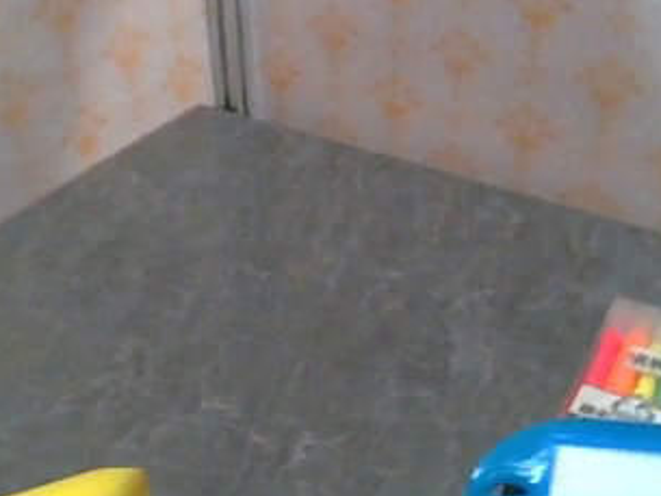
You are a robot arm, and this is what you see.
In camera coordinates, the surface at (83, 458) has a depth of 53.0 cm.
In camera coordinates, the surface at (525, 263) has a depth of 68.9 cm.
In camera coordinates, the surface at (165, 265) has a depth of 69.2 cm.
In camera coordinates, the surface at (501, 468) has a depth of 8.0 cm.
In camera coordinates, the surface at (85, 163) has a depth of 82.9 cm.
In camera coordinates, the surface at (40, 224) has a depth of 74.5 cm.
